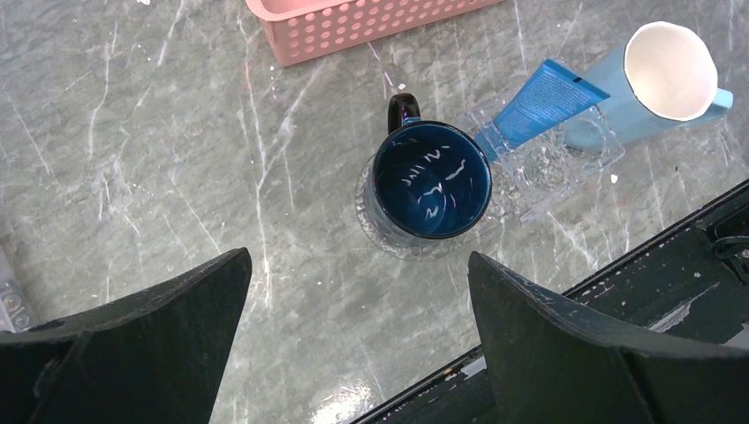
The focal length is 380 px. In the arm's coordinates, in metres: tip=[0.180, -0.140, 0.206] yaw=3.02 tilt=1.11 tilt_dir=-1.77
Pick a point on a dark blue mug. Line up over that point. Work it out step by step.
Dark blue mug: at (427, 185)
Spot straight below the gripper: (330, 280)
Offset right in the picture ~ 0.085 m
Offset up in the picture ~ 0.087 m
Picture right, in the arm's axes = (cos(yaw), sin(yaw)) = (cos(3.02), sin(3.02)) = (-0.993, 0.121)
Picture up, in the arm's axes = (-sin(yaw), cos(yaw)) = (-0.121, -0.993)
Move = offset right * picture right + offset up * picture up = 0.085 * (-0.993, 0.121) + 0.087 * (-0.121, -0.993) = (-0.095, -0.076) m
Goal = tip + move = (0.180, -0.140) + (-0.095, -0.076) = (0.085, -0.216) m
Length of the move = sqrt((-0.095)**2 + (-0.076)**2) = 0.122 m
Lined up before moving (within 0.02 m)? 0.122 >= 0.02, so no
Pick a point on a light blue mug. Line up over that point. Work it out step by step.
Light blue mug: at (656, 74)
Spot straight below the gripper: (330, 280)
Offset right in the picture ~ 0.278 m
Offset up in the picture ~ 0.182 m
Picture right, in the arm's axes = (cos(yaw), sin(yaw)) = (cos(3.02), sin(3.02)) = (-0.993, 0.121)
Picture up, in the arm's axes = (-sin(yaw), cos(yaw)) = (-0.121, -0.993)
Move = offset right * picture right + offset up * picture up = 0.278 * (-0.993, 0.121) + 0.182 * (-0.121, -0.993) = (-0.298, -0.147) m
Goal = tip + move = (0.180, -0.140) + (-0.298, -0.147) = (-0.118, -0.287) m
Length of the move = sqrt((-0.298)**2 + (-0.147)**2) = 0.332 m
Lined up before moving (within 0.02 m)? 0.332 >= 0.02, so no
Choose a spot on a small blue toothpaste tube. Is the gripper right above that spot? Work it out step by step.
Small blue toothpaste tube: at (557, 94)
Spot straight below the gripper: (330, 280)
Offset right in the picture ~ 0.136 m
Offset up in the picture ~ 0.116 m
Picture right, in the arm's axes = (cos(yaw), sin(yaw)) = (cos(3.02), sin(3.02)) = (-0.993, 0.121)
Picture up, in the arm's axes = (-sin(yaw), cos(yaw)) = (-0.121, -0.993)
Move = offset right * picture right + offset up * picture up = 0.136 * (-0.993, 0.121) + 0.116 * (-0.121, -0.993) = (-0.149, -0.099) m
Goal = tip + move = (0.180, -0.140) + (-0.149, -0.099) = (0.031, -0.239) m
Length of the move = sqrt((-0.149)**2 + (-0.099)**2) = 0.179 m
Lined up (within 0.02 m)? 0.179 >= 0.02, so no
